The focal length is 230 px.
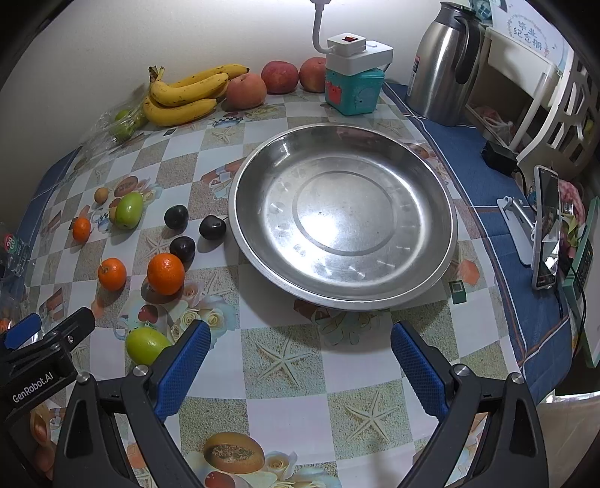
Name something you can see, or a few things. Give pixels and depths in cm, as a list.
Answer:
- steel dish (443,210): 21.1 cm

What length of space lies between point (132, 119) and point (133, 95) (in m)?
0.14

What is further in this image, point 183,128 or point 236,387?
point 183,128

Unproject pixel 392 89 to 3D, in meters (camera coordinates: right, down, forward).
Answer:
(0.212, -0.381, 0.387)

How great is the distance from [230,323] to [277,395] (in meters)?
0.07

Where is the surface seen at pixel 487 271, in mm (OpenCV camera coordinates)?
(221, 15, 202)

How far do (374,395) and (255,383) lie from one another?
0.326 feet

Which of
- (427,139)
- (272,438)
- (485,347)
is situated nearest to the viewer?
(272,438)

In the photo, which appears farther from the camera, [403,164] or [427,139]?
[427,139]

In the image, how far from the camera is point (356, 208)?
24.0 centimetres

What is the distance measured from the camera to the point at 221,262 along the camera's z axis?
216 mm

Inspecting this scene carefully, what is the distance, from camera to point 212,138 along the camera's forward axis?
0.984 ft

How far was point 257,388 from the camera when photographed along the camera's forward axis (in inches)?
6.53

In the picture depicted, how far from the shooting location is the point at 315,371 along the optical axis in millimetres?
172

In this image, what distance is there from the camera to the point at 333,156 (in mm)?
272

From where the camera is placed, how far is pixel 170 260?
0.18 m

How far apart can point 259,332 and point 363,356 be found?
0.09m

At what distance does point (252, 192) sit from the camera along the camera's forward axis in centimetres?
23.0
